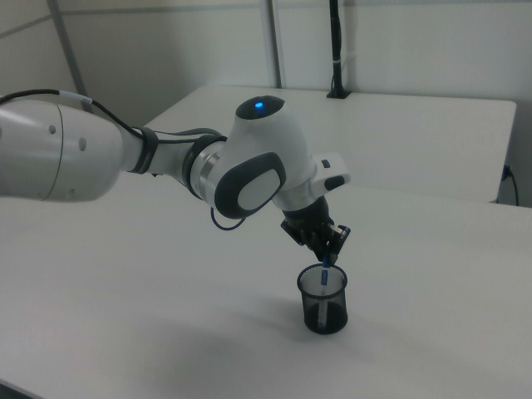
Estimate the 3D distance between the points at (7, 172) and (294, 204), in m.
0.409
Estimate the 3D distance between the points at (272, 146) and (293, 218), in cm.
16.1
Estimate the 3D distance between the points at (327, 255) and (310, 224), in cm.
11.0
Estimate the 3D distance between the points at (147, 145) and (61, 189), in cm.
18.8
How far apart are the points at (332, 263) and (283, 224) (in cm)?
11.7
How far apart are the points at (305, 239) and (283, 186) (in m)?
0.170
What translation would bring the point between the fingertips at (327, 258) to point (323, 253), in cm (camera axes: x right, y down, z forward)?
-0.7, -0.9, 0.5
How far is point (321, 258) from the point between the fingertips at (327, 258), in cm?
1.2
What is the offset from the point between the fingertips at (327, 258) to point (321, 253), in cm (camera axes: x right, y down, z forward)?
-1.3, -0.9, -0.2
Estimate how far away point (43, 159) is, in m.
0.517
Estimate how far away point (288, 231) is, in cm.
91.2
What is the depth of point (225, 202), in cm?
68.8
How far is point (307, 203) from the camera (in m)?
0.782
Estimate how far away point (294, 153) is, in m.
0.722
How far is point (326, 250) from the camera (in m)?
0.889
